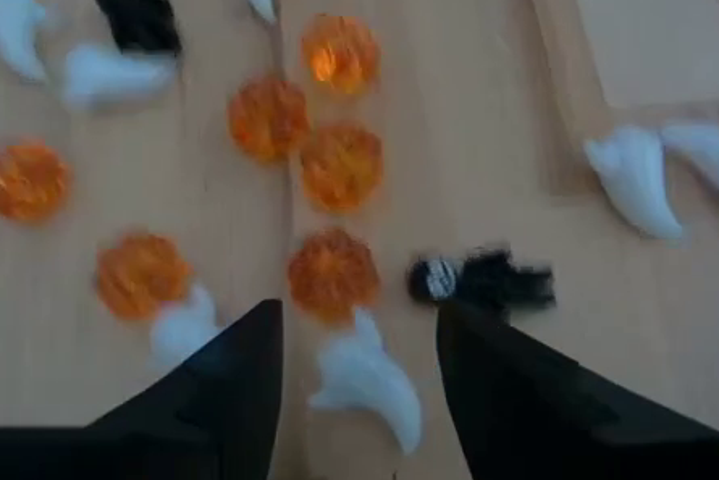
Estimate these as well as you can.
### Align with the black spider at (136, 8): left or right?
left

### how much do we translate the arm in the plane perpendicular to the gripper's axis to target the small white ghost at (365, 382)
0.1 inches to the right; 0.8 inches down

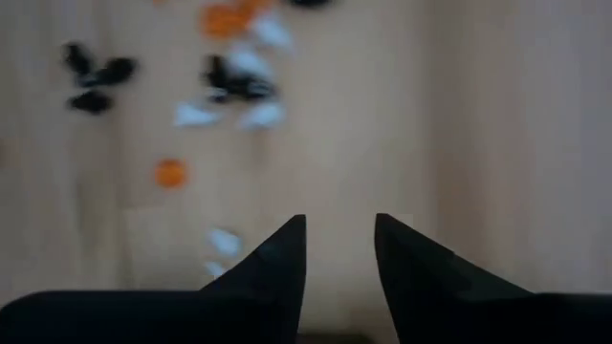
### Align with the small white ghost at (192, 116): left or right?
left

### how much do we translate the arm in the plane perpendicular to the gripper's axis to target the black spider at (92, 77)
7.5 inches to the left; 1.6 inches up

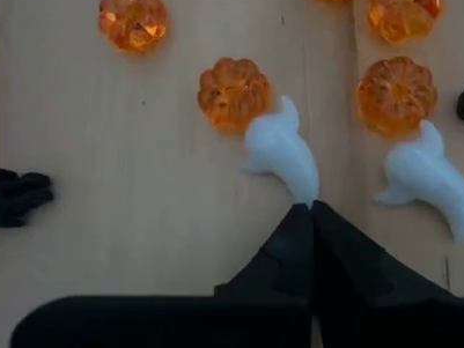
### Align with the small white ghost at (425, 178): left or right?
right

